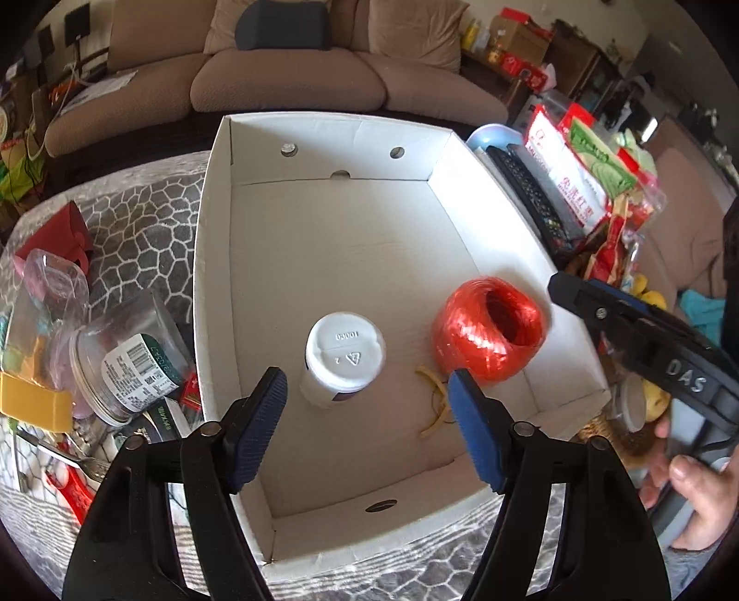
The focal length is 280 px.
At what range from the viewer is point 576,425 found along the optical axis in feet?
0.53

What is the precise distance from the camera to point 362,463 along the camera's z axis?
0.674ft

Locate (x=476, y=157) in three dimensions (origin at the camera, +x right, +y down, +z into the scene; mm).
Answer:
(142, -184, 321)

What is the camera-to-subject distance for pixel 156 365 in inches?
5.92

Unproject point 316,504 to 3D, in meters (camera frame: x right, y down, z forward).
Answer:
(-0.040, 0.162, 0.178)

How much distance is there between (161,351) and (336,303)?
0.547 feet

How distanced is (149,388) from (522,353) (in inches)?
11.10

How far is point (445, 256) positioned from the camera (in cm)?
34.7

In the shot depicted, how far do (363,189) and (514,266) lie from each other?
22.0cm

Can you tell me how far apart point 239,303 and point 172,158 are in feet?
1.01

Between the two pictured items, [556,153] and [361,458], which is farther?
[556,153]

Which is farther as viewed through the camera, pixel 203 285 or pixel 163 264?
pixel 163 264

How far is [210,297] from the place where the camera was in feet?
0.51

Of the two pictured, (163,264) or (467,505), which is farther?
(163,264)

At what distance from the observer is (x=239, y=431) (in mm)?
74

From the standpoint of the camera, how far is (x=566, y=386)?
23.4 centimetres

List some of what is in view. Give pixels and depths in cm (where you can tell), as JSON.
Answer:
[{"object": "glass jar", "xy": [125, 365]}, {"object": "white cardboard box", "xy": [324, 259], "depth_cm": 29.8}, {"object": "white plastic bottle", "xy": [344, 358], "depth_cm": 15.6}, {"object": "tabletop", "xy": [139, 231], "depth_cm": 26.2}]

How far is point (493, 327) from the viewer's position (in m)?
0.20
